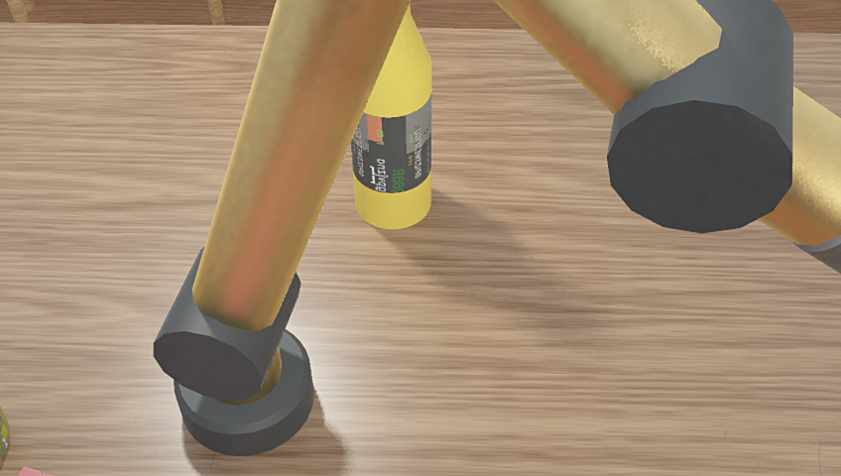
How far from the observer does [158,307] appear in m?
0.748

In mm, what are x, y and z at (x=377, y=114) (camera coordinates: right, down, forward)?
(-30, -85, 711)

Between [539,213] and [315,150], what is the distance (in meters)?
0.369

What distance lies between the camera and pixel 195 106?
35.18 inches

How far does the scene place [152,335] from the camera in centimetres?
73.2

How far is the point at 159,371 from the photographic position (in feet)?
2.336

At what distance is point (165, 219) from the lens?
0.806 metres

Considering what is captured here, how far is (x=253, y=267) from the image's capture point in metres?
0.540

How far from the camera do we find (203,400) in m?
0.655

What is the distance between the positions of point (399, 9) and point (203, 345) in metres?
0.258

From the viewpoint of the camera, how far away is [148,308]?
2.454ft

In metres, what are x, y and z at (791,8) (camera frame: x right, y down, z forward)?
(0.873, -0.539, 2.433)

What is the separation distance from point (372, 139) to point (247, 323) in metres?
0.198

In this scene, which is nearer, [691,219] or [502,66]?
[691,219]

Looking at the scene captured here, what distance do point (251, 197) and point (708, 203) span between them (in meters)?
0.218

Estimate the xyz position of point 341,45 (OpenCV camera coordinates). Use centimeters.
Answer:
(-3.2, -7.7, 41.6)

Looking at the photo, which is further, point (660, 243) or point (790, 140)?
point (660, 243)

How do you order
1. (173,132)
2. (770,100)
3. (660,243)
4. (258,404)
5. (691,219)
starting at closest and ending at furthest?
(770,100) < (691,219) < (258,404) < (660,243) < (173,132)

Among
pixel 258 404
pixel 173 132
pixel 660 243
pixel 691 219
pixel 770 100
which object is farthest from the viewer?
pixel 173 132

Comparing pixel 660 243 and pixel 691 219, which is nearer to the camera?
pixel 691 219

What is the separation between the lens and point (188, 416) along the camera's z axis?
65.1 centimetres

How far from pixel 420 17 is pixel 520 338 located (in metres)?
1.788

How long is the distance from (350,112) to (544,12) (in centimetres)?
11.5
